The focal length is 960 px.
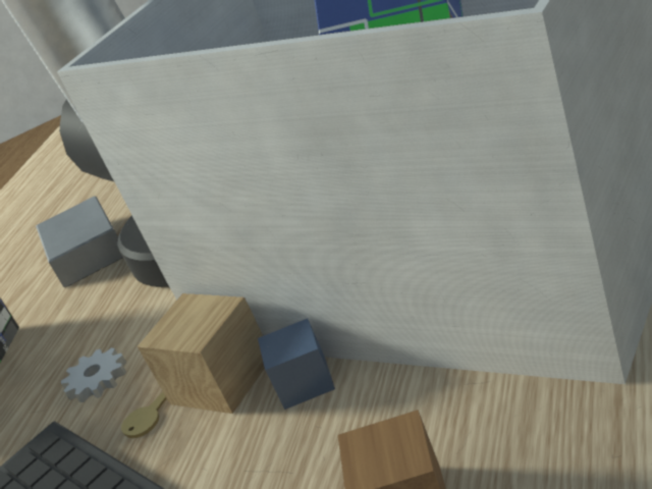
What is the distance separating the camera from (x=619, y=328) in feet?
1.678

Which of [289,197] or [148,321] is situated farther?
[148,321]

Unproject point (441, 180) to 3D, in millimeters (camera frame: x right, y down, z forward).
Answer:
(59, -33, 490)

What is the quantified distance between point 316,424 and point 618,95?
256 millimetres

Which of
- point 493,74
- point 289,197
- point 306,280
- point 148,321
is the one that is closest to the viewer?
point 493,74

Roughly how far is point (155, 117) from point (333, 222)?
12.1cm

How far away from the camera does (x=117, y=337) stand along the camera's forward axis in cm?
72.9

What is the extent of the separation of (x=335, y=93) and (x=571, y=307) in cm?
16.6

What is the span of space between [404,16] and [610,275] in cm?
18.3

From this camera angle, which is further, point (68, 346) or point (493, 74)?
point (68, 346)

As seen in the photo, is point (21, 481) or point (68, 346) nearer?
point (21, 481)

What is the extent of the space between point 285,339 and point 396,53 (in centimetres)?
21.5

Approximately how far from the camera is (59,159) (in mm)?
1072

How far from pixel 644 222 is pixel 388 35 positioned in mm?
202

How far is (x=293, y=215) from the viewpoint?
55.6 centimetres

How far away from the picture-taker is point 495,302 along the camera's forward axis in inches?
20.71

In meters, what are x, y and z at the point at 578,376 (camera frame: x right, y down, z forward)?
(0.140, 0.073, 0.533)

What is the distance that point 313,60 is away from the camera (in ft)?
1.571

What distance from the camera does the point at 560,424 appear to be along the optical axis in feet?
1.682

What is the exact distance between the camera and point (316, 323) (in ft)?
1.996

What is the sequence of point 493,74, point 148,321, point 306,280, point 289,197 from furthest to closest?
point 148,321 > point 306,280 > point 289,197 > point 493,74

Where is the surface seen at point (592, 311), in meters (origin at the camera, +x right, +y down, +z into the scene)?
(0.139, 0.035, 0.499)

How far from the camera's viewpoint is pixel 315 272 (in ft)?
1.897
